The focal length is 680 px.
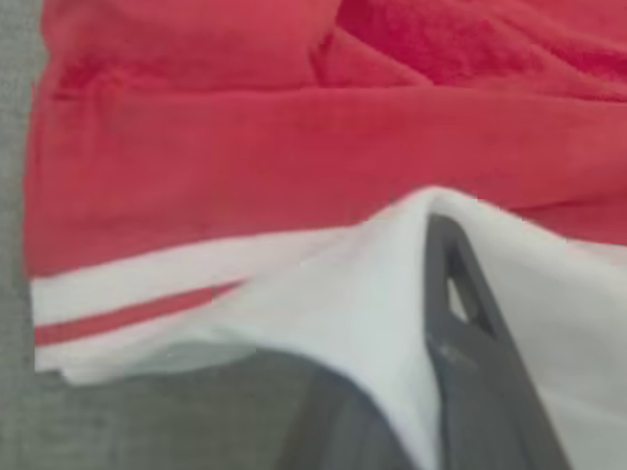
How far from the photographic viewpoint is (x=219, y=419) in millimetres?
139

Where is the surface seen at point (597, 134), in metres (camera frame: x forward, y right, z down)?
(0.175, 0.078, -0.028)

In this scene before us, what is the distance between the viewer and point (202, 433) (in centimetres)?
13.6

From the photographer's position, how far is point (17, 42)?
0.561 ft

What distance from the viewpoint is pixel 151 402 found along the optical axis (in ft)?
0.45

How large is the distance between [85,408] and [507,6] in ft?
0.58

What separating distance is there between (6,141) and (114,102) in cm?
3.0

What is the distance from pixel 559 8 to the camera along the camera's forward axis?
0.23 m

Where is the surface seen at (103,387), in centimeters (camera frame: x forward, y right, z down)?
(13.5, -4.0, 3.0)

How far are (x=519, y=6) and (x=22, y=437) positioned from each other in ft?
0.64

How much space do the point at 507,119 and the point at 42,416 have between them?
123 millimetres

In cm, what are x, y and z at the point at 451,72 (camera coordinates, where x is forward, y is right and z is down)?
(19.8, 4.2, -5.0)

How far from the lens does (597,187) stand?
0.578ft

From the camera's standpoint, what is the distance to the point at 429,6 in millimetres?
200

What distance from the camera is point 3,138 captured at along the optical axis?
15.5 cm

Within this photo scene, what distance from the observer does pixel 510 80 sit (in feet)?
0.65
